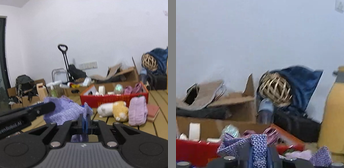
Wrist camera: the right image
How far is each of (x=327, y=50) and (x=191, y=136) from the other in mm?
1209

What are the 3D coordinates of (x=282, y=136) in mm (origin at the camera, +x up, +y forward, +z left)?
(-154, 623, -67)

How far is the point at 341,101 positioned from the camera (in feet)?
2.252

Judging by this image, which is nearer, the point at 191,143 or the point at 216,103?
the point at 191,143

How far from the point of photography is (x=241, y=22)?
4.177ft

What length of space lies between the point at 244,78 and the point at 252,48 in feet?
0.617

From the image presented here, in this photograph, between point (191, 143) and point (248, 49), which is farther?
point (248, 49)

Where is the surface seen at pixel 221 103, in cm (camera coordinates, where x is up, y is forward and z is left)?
(-7.7, 82.4, 15.0)

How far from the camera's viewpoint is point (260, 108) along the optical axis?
0.950 m

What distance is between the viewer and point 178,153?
1.349 feet

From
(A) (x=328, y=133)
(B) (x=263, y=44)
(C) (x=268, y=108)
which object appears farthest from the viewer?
(B) (x=263, y=44)

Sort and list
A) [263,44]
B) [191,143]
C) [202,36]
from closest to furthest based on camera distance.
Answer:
[191,143]
[202,36]
[263,44]

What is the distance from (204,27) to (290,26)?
55.9 centimetres

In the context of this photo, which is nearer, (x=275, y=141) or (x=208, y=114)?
(x=275, y=141)

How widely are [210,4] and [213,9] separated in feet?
0.121

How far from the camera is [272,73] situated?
4.084 ft

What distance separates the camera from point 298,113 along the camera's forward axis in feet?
3.827

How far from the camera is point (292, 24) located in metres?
1.387

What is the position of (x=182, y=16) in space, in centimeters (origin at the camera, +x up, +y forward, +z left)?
(39.8, 115.2, 45.0)

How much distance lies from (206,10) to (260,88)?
0.568m

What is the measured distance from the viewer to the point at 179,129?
0.616 metres

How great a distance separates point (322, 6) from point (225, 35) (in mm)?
759

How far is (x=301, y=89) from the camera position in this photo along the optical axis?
3.883ft
